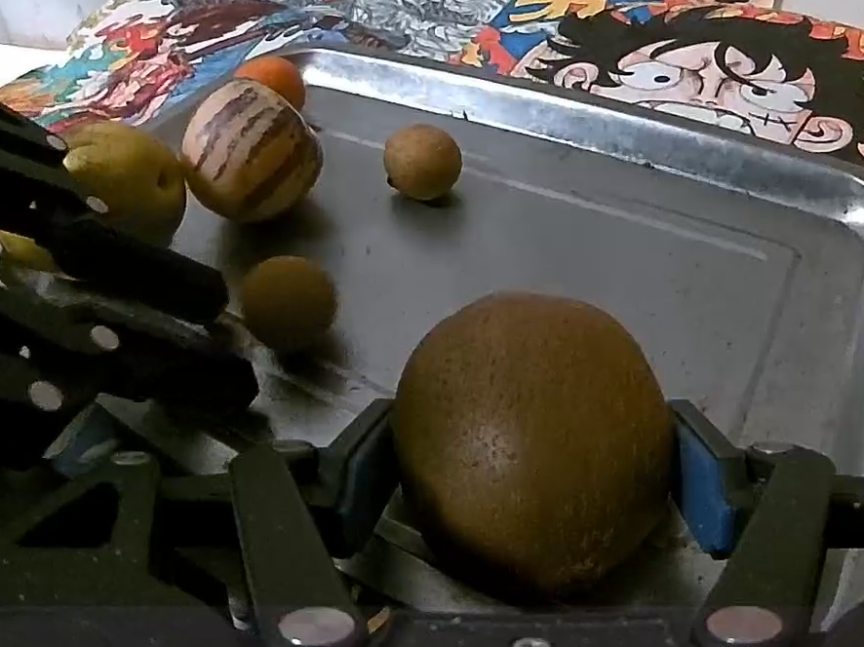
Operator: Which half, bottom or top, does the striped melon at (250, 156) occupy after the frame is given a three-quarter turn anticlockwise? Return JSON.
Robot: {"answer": "top"}
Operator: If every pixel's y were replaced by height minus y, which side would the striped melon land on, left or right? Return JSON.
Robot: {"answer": "left"}
